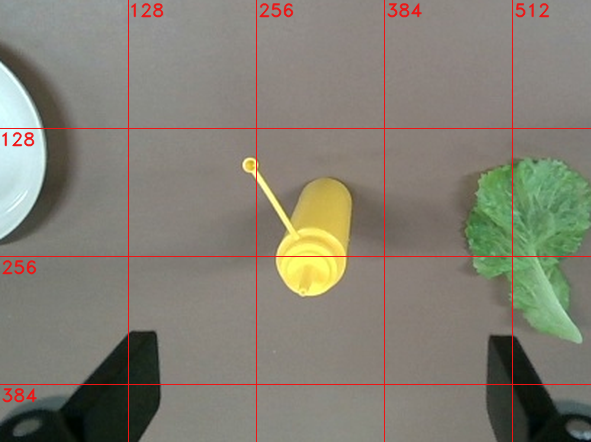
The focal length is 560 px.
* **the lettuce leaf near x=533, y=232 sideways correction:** right by 16.2 cm
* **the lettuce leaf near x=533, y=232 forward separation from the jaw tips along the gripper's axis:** 32.5 cm
